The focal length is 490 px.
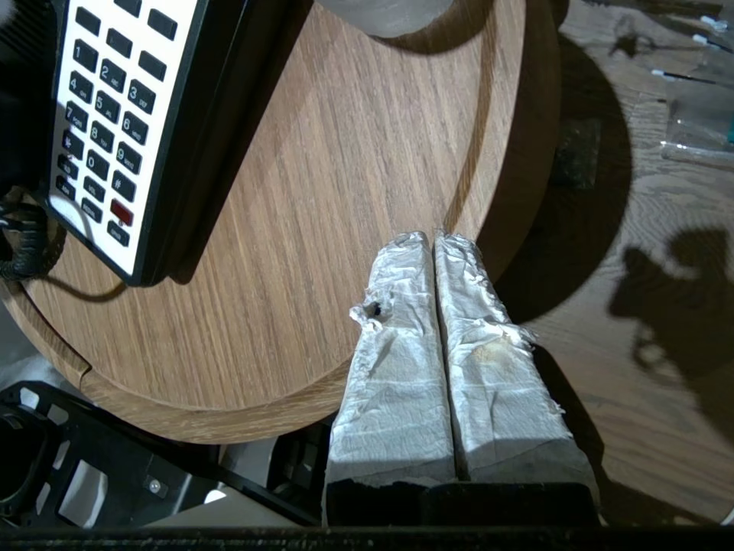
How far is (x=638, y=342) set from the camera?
0.728 meters

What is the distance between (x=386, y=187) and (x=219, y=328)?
0.134 metres

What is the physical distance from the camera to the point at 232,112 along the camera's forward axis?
0.244 metres

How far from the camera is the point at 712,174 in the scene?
2.134 feet

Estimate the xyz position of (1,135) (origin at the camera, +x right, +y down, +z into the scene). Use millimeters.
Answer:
(-192, -74, 263)

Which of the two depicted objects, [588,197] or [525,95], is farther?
[588,197]

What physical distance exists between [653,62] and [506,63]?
0.624 metres

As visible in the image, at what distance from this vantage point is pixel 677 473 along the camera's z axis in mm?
732

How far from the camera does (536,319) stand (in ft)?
2.614

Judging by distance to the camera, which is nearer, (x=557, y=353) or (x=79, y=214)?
(x=79, y=214)

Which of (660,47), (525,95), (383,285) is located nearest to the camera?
(383,285)

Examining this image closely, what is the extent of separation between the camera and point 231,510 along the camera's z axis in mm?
430

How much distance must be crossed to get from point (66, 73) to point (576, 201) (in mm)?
682

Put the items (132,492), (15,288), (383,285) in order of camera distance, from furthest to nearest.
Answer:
(132,492), (15,288), (383,285)

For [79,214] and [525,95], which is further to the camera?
[79,214]

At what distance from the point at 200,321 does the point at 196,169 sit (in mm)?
95

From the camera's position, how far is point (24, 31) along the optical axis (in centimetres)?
25.6

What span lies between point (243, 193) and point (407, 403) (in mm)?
211

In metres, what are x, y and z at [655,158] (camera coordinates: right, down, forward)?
(0.413, -0.167, 0.681)

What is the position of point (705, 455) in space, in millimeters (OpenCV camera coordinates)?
(509, 271, 708)

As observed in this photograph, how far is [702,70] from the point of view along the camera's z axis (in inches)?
20.33

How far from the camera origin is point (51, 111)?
0.870 feet

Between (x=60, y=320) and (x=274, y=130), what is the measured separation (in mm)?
222
